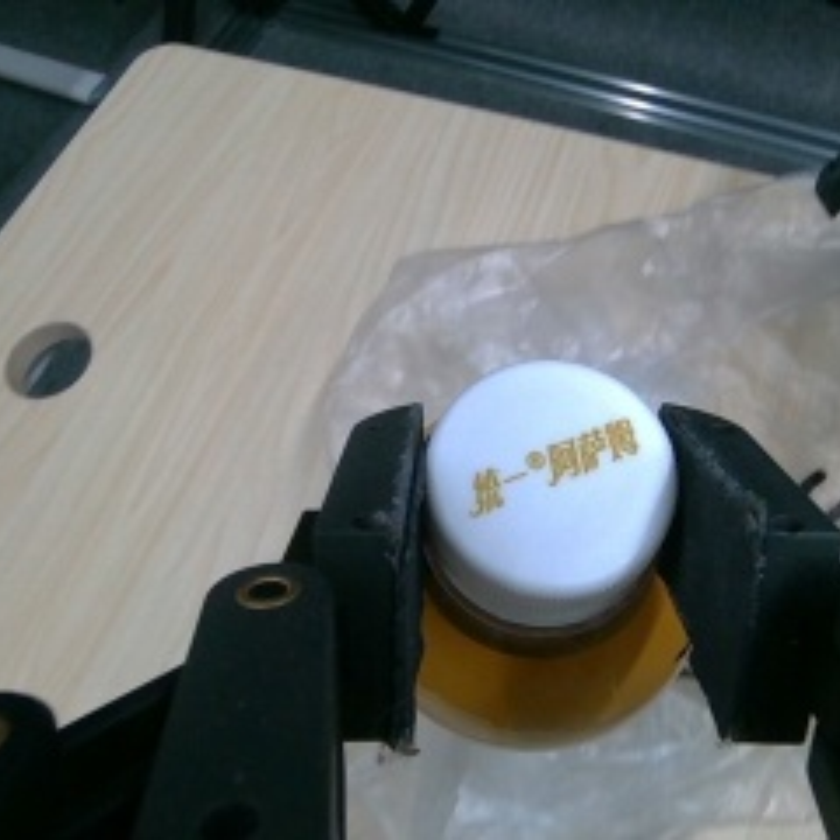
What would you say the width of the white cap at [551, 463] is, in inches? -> 1.1
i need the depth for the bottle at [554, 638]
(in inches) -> 3.7
